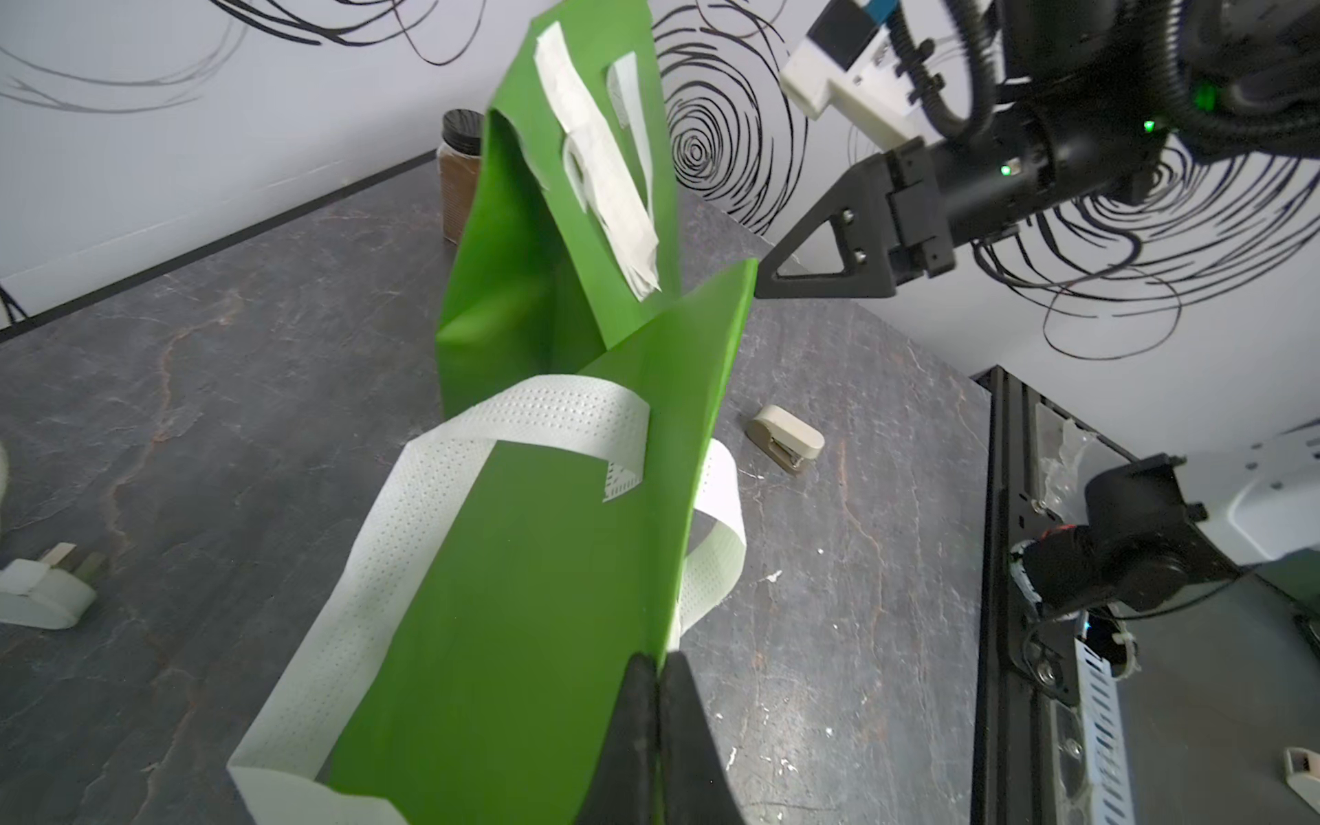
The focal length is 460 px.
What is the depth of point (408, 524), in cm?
15.8
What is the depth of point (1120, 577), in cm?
36.4
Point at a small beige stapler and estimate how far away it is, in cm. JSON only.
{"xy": [781, 434], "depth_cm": 42.2}
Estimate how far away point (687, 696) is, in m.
0.08
